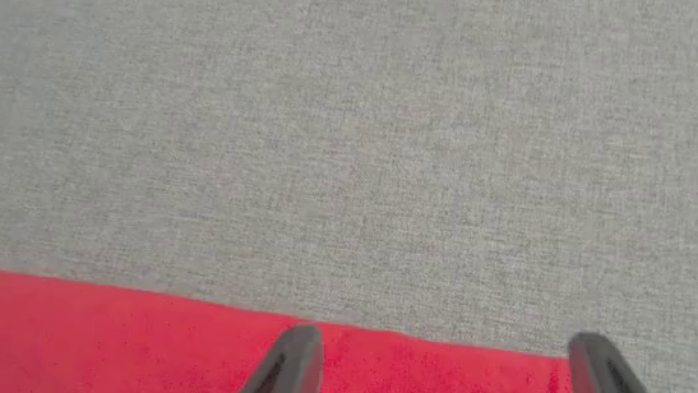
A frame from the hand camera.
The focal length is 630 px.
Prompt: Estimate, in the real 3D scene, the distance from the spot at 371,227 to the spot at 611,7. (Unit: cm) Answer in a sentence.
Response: The spot at 371,227 and the spot at 611,7 sit about 13.9cm from each other.

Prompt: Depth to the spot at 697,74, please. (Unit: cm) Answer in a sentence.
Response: The spot at 697,74 is at a depth of 23.9cm.

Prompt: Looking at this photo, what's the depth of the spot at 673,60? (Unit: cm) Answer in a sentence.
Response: The camera sees the spot at 673,60 at a depth of 24.4cm.

